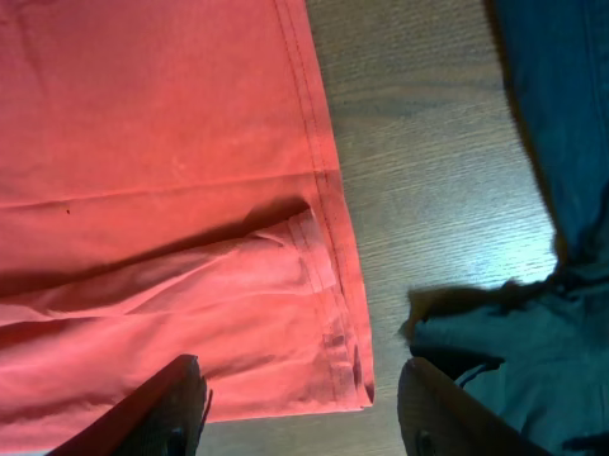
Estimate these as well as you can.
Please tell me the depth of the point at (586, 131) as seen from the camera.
Around 20.7 cm.
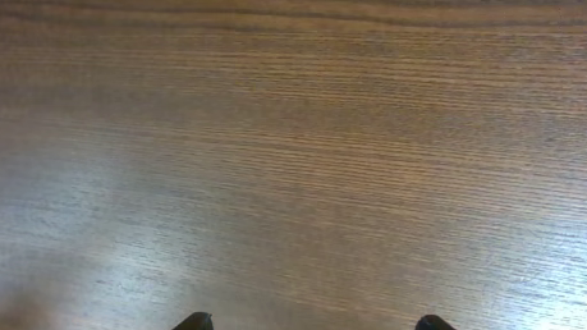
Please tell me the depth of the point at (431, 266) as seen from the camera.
Around 24.6 cm.
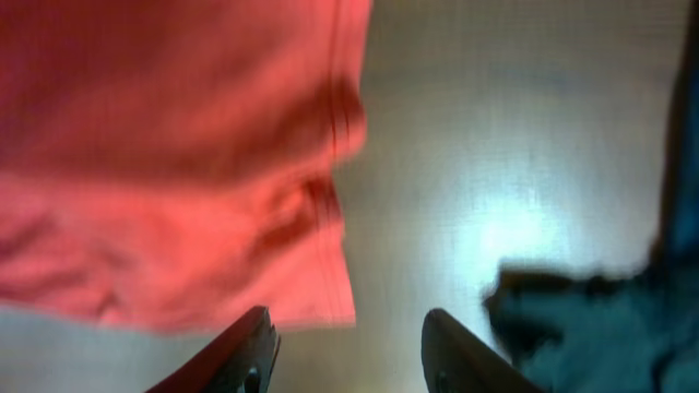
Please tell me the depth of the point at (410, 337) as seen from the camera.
Around 25.4 cm.
